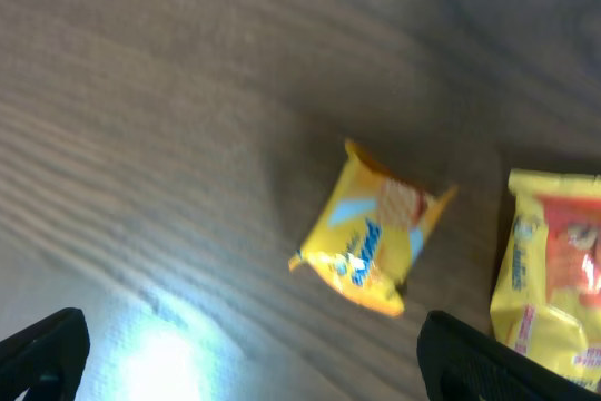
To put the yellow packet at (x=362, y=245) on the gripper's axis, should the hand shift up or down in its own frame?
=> down
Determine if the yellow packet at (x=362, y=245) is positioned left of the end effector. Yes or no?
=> no
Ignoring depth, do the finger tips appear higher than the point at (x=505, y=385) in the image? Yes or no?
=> yes
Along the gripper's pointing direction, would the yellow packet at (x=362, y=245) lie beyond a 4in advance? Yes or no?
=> no
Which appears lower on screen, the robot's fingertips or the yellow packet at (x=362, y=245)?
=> the robot's fingertips
